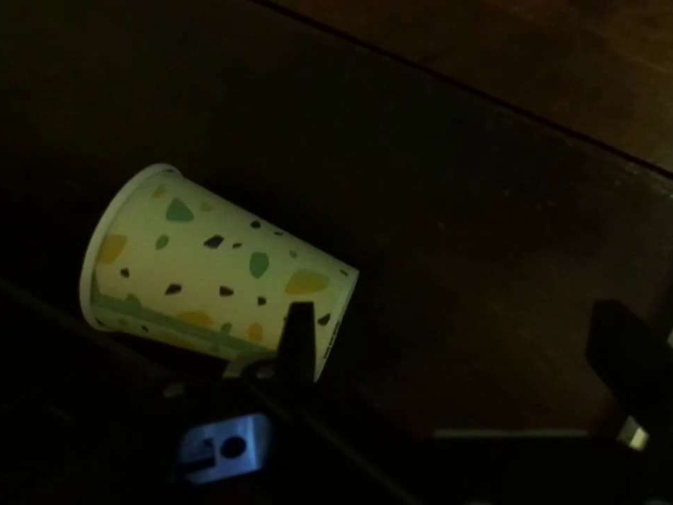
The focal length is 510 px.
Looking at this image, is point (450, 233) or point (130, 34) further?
point (130, 34)

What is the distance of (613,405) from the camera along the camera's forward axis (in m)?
0.253

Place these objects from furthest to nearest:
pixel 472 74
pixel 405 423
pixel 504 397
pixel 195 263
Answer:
pixel 405 423 → pixel 504 397 → pixel 472 74 → pixel 195 263

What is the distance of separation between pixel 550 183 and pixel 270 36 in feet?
0.526

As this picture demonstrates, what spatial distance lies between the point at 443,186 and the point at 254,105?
0.362ft

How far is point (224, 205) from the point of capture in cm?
24.4

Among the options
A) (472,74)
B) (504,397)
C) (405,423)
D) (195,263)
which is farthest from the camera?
(405,423)

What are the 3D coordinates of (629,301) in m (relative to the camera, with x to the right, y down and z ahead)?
(0.142, 0.024, 0.242)

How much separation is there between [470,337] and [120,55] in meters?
0.250

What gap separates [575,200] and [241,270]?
159 mm

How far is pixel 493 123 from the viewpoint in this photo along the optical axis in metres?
0.246

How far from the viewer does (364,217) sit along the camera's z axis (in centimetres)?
27.3

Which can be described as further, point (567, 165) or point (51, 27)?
point (51, 27)

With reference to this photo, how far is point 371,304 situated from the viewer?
11.10 inches

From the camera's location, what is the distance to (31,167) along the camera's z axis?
332 millimetres

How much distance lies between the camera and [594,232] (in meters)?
0.242

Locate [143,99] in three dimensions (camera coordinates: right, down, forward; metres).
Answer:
(-0.110, -0.087, 0.299)

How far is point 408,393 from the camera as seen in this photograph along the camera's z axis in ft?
0.938

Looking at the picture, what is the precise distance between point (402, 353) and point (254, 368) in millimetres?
177

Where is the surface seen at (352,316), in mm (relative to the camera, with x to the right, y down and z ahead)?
(9, 36, 287)

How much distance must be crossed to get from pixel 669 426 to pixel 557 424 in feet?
0.646

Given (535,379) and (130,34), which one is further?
(130,34)

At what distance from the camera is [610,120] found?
233mm
